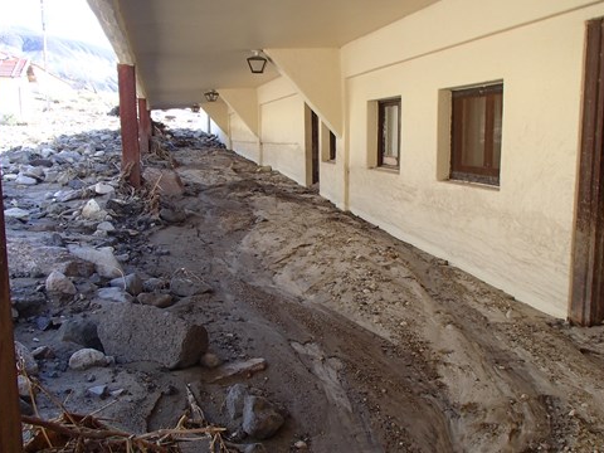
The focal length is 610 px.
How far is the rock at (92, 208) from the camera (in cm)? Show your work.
Endpoints: (80, 213), (107, 213)
Real size ≈ 31.2 cm
Size in pixels = 107 - 80 = 27 px
Distance from the camera = focal length × real size / size in pixels = 610 × 31.2 / 27 = 704.9 cm
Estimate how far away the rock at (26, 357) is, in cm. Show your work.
Endpoints: (14, 341), (34, 374)
Real size ≈ 19.1 cm
Size in pixels = √((34 - 14)² + (374 - 341)²) = 39 px
Distance from the camera = focal length × real size / size in pixels = 610 × 19.1 / 39 = 298.7 cm
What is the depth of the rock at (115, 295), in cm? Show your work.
Endpoints: (97, 295), (132, 297)
Real size ≈ 24.9 cm
Size in pixels = √((132 - 97)² + (297 - 295)²) = 35 px
Distance from the camera = focal length × real size / size in pixels = 610 × 24.9 / 35 = 434.0 cm
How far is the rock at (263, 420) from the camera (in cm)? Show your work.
Endpoints: (262, 396), (262, 439)
Real size ≈ 19.6 cm
Size in pixels = 439 - 396 = 43 px
Distance from the camera = focal length × real size / size in pixels = 610 × 19.6 / 43 = 278.0 cm
